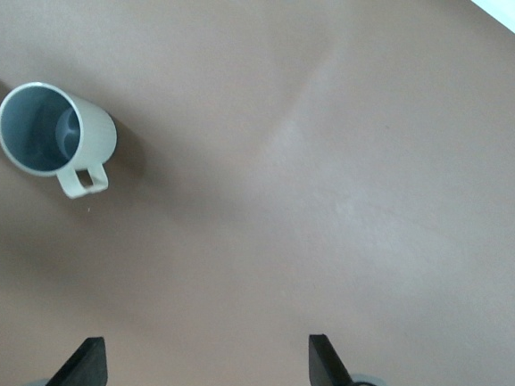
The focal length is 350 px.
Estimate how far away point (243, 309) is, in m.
0.437
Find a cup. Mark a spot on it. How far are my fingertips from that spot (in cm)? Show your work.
Where the fingertips would meet: at (208, 340), depth ≈ 16.4 cm
Cup: at (53, 133), depth ≈ 38.3 cm
Ahead = object depth - fingertip depth = 38.3 - 16.4 = 21.9 cm
Right of the fingertips ≈ -18.8 cm
Down from the fingertips ≈ -15.2 cm
Straight-line distance = √(ahead² + right² + down²) = √(21.9² + (-18.8)² + (-15.2)²) = 32.6 cm
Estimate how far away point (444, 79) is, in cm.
38.0
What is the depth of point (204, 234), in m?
0.422
